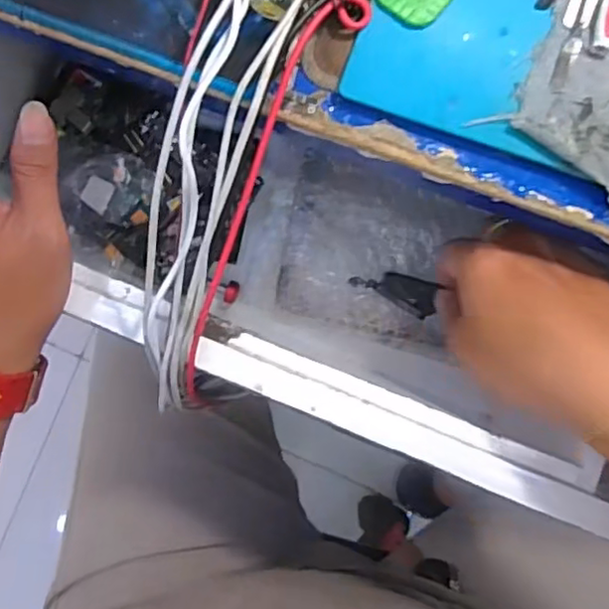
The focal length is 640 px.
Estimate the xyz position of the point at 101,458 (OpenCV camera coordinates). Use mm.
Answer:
(-167, 121, 512)

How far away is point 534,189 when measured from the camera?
1.043 ft

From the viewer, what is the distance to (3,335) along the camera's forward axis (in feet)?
0.98

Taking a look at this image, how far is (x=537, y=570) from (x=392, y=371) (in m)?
0.21

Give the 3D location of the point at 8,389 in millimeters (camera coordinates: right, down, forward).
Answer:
(-153, 42, 313)

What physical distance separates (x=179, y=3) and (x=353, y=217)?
215 mm

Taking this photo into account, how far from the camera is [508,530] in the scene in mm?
575

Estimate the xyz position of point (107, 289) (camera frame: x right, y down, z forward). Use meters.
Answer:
(-0.113, -0.010, 0.348)

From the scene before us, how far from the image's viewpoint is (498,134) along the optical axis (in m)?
0.31

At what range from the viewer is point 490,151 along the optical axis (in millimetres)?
313

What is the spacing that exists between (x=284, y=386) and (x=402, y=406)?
63 millimetres

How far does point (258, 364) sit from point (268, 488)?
0.23 metres

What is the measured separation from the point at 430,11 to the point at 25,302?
0.24 metres

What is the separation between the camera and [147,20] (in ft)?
1.01

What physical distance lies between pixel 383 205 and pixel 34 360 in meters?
0.27

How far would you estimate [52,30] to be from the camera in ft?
1.01

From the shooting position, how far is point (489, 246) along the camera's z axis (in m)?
0.35

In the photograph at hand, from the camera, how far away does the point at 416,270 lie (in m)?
0.49
